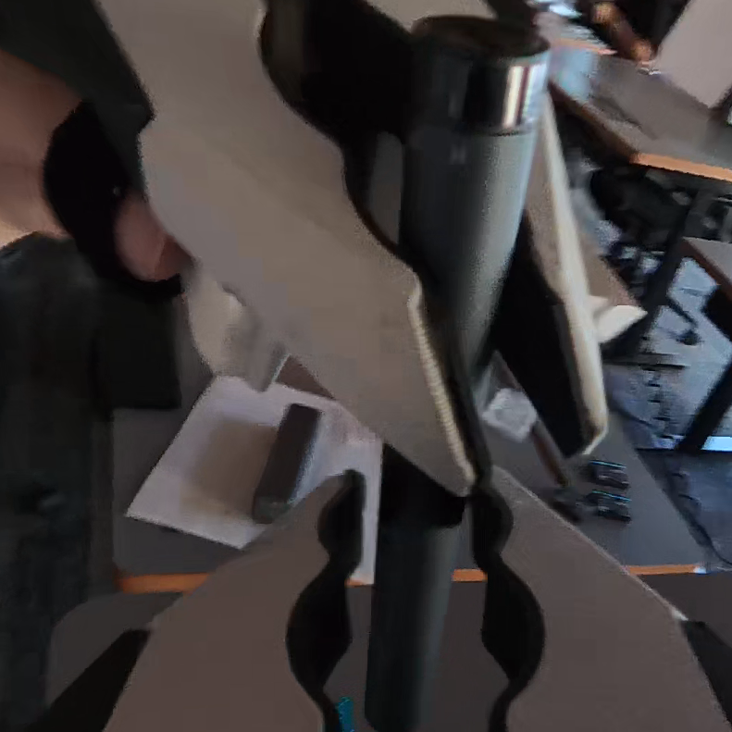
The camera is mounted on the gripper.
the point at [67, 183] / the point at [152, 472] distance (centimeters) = 76.7
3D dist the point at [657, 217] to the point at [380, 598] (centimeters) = 271.7
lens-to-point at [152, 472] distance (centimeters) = 87.4
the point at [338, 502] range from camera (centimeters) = 12.0
